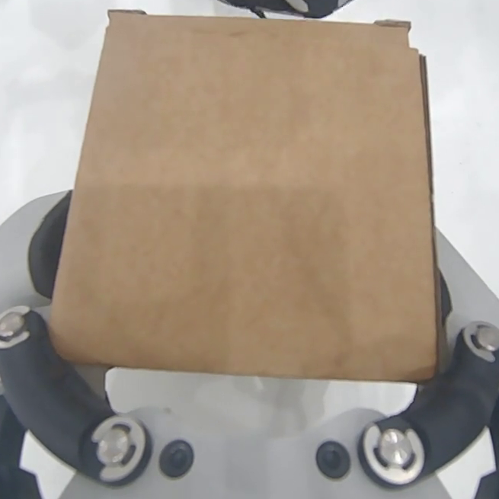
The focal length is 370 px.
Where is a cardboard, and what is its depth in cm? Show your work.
Position in the image: (253, 222)
Edges: (75, 190), (431, 203)
Apparent size = sqrt((431 - 75)^2 + (203 - 190)^2) = 356 px
Physical size ≈ 8.2 cm
Depth = focal length * physical size / apparent size = 370 * 8.2 / 356 = 8.5 cm
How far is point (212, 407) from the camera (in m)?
0.141
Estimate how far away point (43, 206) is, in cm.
9.3
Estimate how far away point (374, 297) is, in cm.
7.8
